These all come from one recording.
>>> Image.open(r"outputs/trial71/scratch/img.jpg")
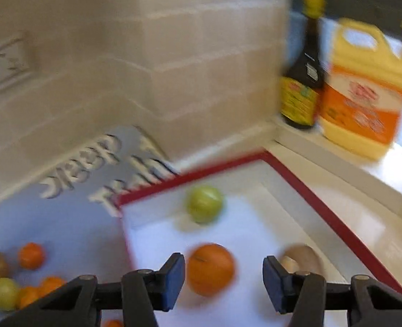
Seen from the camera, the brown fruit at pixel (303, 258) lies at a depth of 242 mm.
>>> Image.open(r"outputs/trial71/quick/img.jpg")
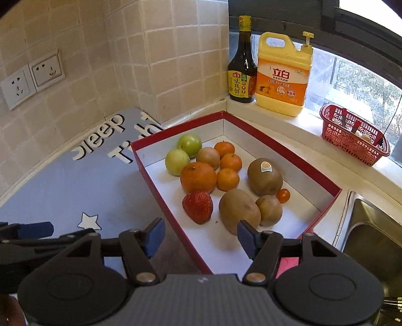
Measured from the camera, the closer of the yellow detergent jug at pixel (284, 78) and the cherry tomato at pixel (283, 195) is the cherry tomato.
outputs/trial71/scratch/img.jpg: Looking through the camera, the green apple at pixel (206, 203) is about 337 mm away.
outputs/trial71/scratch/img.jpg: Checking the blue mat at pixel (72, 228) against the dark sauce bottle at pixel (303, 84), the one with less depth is the blue mat.
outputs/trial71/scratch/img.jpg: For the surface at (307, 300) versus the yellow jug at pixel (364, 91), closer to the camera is the surface at (307, 300).
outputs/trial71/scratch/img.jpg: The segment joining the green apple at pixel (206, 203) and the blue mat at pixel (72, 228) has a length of 213 mm.
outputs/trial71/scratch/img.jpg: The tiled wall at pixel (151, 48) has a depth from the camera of 322 mm.
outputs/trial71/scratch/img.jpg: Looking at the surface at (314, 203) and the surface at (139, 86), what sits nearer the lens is the surface at (314, 203).
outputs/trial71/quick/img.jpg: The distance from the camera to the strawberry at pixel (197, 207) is 259 mm.
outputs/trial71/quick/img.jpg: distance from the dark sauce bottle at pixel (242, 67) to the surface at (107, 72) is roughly 375 mm
